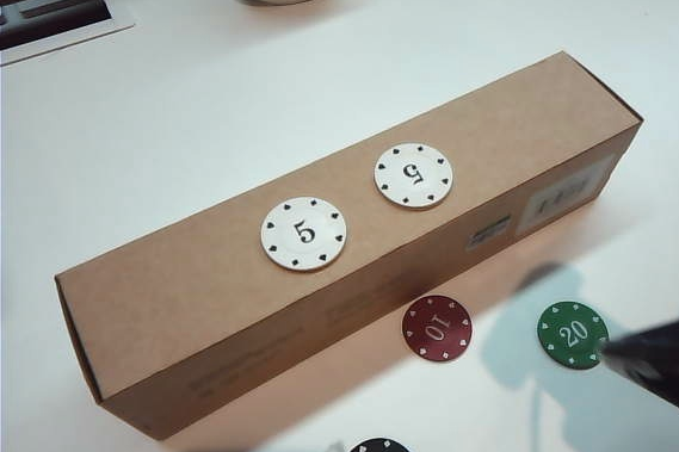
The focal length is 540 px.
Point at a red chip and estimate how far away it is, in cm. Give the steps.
Pixel: (436, 322)
Endpoints: (405, 312), (468, 344)
Size in pixels = √((468 − 405)² + (344 − 312)²) = 71 px
Actual size ≈ 3.9 cm
Depth = focal length × actual size / size in pixels = 540 × 3.9 / 71 = 29.7 cm
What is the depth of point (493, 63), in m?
0.401
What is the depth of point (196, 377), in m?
0.234
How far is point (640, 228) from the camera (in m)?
0.338
